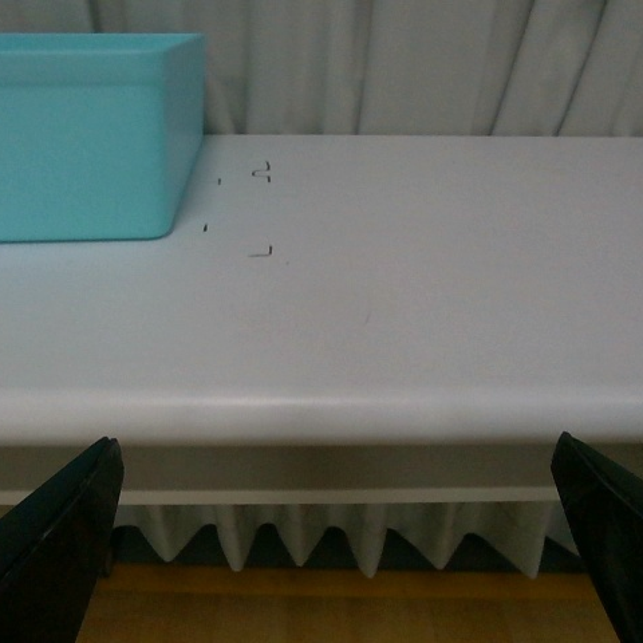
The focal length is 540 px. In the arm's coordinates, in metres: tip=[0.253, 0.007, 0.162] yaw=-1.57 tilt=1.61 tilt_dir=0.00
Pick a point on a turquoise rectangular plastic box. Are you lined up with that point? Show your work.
Turquoise rectangular plastic box: pixel (15, 134)
Spot straight below the gripper: below the image
Offset right in the image: about -0.165 m
Offset up in the image: about 0.252 m
Image right, in the arm's axes = (cos(yaw), sin(yaw)) = (cos(-1.57), sin(-1.57)) = (0.001, -1.000)
Image up, in the arm's axes = (-sin(yaw), cos(yaw)) = (1.000, 0.001)
Move = offset right * image right + offset up * image up = -0.165 * (0.001, -1.000) + 0.252 * (1.000, 0.001) = (0.252, 0.165) m
Goal = tip + move = (0.253, 0.007) + (0.252, 0.165) = (0.505, 0.172) m
Distance to move = sqrt(0.252^2 + 0.165^2) = 0.301 m
Lined up (within 0.02 m)? 0.301 >= 0.02, so no
